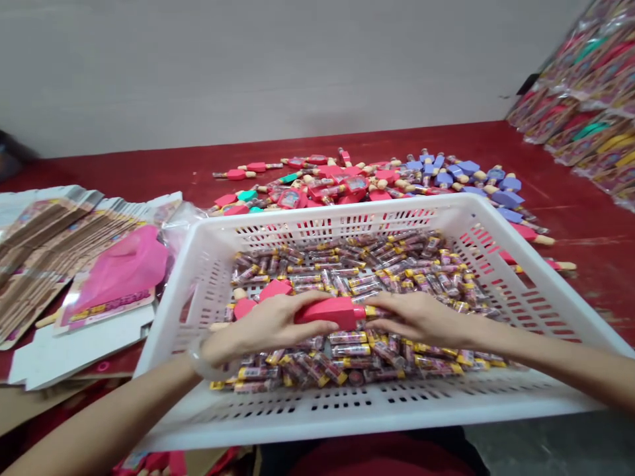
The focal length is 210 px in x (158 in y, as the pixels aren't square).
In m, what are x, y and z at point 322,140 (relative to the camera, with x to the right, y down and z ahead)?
(0.026, -0.653, 1.056)

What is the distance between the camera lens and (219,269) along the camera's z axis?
488 mm

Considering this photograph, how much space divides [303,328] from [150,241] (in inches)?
20.11

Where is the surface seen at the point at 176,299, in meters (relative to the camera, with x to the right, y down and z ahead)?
(-0.227, 0.132, 0.340)

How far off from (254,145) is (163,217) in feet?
2.099

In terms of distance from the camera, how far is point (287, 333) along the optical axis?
0.739 feet

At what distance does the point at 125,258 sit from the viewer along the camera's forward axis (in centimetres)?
56.7

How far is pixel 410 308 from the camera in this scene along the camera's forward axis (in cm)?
24.1

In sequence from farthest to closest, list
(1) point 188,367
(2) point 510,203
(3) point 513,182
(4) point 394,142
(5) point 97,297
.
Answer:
(4) point 394,142 → (3) point 513,182 → (2) point 510,203 → (5) point 97,297 → (1) point 188,367

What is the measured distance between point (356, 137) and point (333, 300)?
1.111 meters

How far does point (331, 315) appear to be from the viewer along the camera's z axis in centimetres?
25.9

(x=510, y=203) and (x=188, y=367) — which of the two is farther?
(x=510, y=203)

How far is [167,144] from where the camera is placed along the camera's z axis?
1.417 meters

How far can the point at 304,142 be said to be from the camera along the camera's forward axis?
1.043 meters

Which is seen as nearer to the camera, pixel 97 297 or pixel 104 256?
pixel 97 297

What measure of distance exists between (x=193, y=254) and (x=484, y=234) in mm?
572

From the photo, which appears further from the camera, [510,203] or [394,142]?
[394,142]

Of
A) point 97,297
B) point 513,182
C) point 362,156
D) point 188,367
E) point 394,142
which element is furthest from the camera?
point 394,142

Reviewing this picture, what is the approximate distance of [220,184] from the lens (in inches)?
32.13

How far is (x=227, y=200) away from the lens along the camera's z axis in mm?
717

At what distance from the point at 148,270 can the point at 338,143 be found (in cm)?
99.2

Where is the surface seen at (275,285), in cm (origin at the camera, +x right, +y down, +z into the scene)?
(-9.5, 14.4, 47.9)

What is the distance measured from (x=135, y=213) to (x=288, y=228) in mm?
595
